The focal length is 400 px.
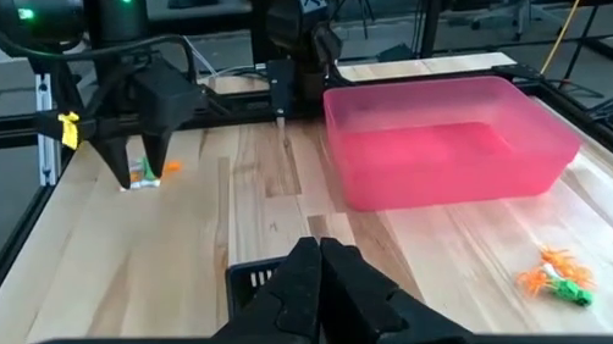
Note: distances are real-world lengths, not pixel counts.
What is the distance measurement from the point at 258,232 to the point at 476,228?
233 mm

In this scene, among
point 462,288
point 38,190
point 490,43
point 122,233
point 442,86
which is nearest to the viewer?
point 462,288

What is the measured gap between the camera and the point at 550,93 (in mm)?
641

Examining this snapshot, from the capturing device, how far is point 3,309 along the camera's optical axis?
349 mm

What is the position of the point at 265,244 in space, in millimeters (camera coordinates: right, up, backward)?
(-43, -77, -414)

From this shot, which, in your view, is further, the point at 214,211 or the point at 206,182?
the point at 206,182

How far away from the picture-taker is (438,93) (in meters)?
0.58

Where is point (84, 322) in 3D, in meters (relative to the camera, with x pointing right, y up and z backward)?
(-0.199, -0.135, -0.339)

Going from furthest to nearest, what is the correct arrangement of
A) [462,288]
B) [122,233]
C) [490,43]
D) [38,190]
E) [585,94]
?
[490,43] → [585,94] → [38,190] → [122,233] → [462,288]

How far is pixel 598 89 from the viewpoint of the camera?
251.0 cm

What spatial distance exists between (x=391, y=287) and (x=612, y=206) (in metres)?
0.49

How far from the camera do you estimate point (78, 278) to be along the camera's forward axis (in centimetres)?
37.7

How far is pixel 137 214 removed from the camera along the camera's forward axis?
0.45m

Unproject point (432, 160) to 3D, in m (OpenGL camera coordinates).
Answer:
(0.164, 0.015, -0.530)

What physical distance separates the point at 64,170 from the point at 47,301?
23.1 centimetres

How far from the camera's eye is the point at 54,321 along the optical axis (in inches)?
13.37

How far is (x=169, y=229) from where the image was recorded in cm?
43.2

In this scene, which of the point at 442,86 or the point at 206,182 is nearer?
the point at 206,182

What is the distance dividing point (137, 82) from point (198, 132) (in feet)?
0.70

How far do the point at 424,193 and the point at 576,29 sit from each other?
138.90 inches

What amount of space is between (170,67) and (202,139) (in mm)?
183

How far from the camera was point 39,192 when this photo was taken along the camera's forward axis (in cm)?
48.6

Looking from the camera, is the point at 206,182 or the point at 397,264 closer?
the point at 397,264
